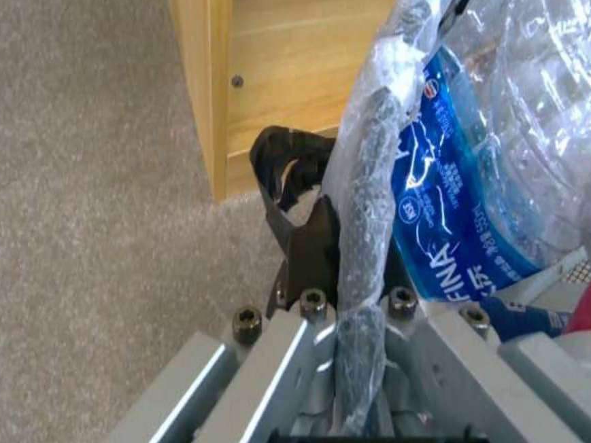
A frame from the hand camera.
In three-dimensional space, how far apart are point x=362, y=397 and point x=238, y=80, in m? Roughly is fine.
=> approx 0.41 m
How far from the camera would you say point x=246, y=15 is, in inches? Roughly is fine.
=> About 18 in.
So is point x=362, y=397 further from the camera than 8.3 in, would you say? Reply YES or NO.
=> NO.
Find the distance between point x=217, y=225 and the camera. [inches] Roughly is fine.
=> The camera is 18 in from point x=217, y=225.
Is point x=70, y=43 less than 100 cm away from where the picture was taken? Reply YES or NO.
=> YES.
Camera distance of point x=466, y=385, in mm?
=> About 72 mm from the camera.
